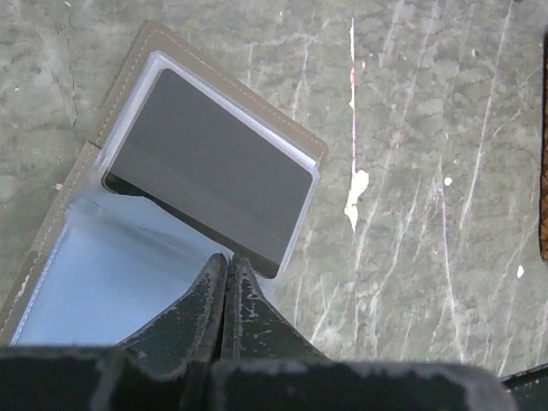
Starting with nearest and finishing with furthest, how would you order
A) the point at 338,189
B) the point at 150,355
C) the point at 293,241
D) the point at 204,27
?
the point at 150,355 < the point at 204,27 < the point at 293,241 < the point at 338,189

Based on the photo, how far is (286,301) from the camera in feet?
0.76

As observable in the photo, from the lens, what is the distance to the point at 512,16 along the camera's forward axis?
368 millimetres

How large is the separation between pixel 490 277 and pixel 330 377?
33.8cm

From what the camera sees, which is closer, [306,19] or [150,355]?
[150,355]

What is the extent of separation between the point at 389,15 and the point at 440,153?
0.296 ft

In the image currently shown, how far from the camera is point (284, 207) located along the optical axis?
0.23m

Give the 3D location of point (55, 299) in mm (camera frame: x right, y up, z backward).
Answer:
(-78, -34, -169)

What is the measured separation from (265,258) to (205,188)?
43 mm

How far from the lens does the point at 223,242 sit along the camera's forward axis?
0.688 feet

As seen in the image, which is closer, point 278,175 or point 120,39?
point 120,39

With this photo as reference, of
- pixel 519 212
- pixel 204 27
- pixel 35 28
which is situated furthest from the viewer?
pixel 519 212

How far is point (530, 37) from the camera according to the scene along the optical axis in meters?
0.38

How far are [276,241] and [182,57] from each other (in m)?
0.09

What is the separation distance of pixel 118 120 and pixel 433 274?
8.18 inches

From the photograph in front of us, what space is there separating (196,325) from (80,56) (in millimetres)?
132

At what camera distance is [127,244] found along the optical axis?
0.18 meters

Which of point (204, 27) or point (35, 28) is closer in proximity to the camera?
point (35, 28)

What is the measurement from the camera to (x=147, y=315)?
0.621ft

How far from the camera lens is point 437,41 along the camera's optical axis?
31.0 cm

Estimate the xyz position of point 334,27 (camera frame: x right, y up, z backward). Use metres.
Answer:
(0.032, 0.094, -0.257)

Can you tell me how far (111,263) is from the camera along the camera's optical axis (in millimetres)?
180

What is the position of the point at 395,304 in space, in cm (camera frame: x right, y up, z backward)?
(6.8, -5.6, -27.7)
